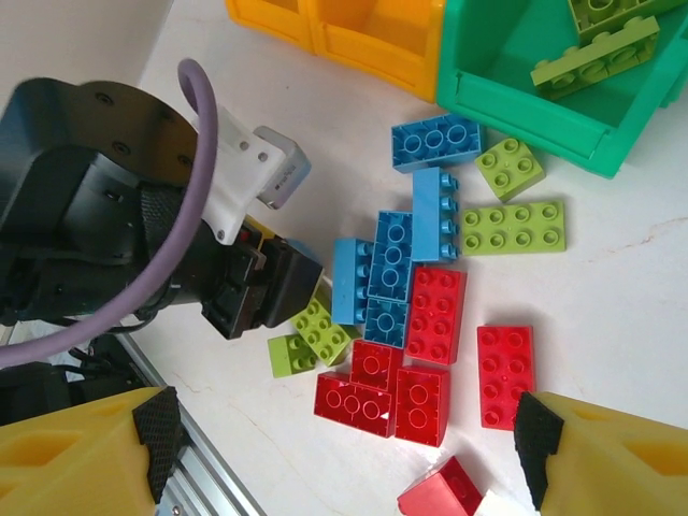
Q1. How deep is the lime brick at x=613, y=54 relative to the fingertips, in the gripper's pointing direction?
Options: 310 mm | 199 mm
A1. 199 mm

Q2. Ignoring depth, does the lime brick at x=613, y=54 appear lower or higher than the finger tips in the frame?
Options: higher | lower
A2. higher

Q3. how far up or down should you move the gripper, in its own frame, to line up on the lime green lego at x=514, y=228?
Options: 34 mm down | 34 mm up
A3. 34 mm down

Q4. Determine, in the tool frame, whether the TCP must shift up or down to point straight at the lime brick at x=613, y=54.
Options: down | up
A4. up

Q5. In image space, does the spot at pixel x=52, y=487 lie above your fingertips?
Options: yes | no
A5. no

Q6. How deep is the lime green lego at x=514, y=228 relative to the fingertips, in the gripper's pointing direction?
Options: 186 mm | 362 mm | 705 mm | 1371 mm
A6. 186 mm

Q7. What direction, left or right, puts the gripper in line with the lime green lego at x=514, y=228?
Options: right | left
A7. right

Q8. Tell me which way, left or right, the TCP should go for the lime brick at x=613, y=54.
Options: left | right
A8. right

